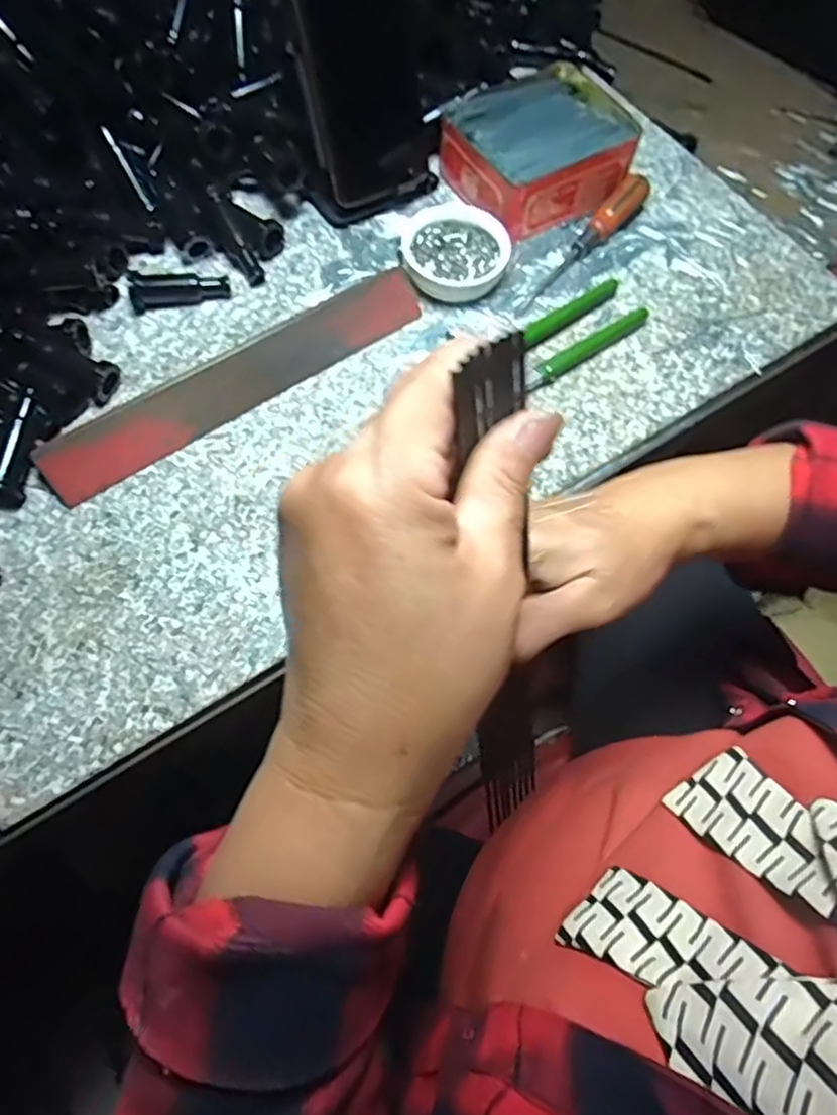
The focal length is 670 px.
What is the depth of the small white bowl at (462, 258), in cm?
46.7
